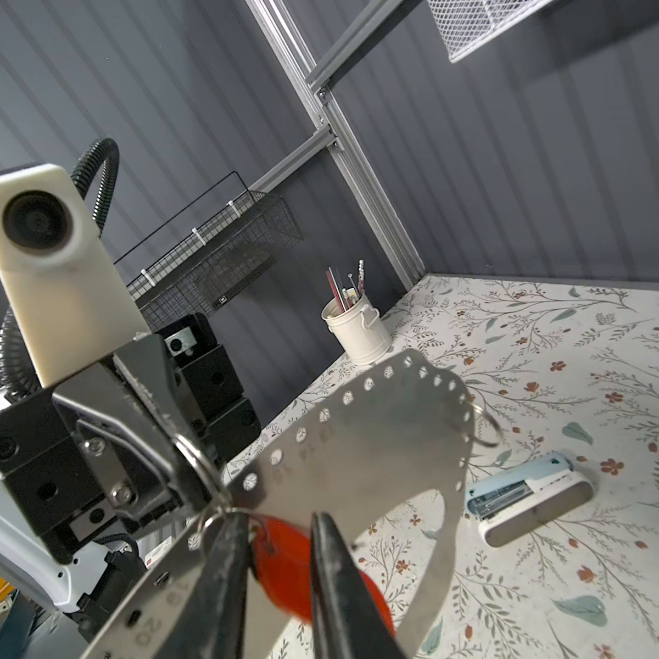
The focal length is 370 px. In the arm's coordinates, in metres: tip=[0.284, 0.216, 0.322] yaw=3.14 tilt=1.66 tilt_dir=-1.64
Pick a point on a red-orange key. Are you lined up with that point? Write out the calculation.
Red-orange key: at (281, 543)
Where the gripper would land if lowered vertically: (279, 537)
Gap right in the picture ≈ 0.000 m
Gap up in the picture ≈ -0.002 m
Picture right, in the arm's axes = (cos(yaw), sin(yaw)) = (cos(3.14), sin(3.14)) = (-1.000, 0.002)
Picture up, in the arm's axes = (-sin(yaw), cos(yaw)) = (-0.002, -1.000)
Move = gap right × picture right + gap up × picture up = 0.000 × (-1.000, 0.002) + (-0.002) × (-0.002, -1.000) = (0.000, 0.002) m
New position = tip + move = (0.284, 0.216) + (0.000, 0.002) = (0.284, 0.218) m
Distance to move = √(0.000² + 0.002²) = 0.002 m
Lined up (within 0.02 m)? 0.002 < 0.02, so yes
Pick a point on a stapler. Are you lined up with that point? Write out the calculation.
Stapler: at (537, 490)
Where the gripper would land if lowered vertically: (279, 537)
Gap right in the picture ≈ 0.108 m
Gap up in the picture ≈ 0.194 m
Picture right, in the arm's axes = (cos(yaw), sin(yaw)) = (cos(3.14), sin(3.14)) = (-1.000, 0.002)
Picture up, in the arm's axes = (-sin(yaw), cos(yaw)) = (-0.002, -1.000)
Move = gap right × picture right + gap up × picture up = 0.108 × (-1.000, 0.002) + 0.194 × (-0.002, -1.000) = (-0.108, -0.194) m
New position = tip + move = (0.284, 0.216) + (-0.108, -0.194) = (0.176, 0.022) m
Distance to move = √((-0.108)² + (-0.194)²) = 0.222 m
Lined up (within 0.02 m)? 0.222 ≥ 0.02, so no
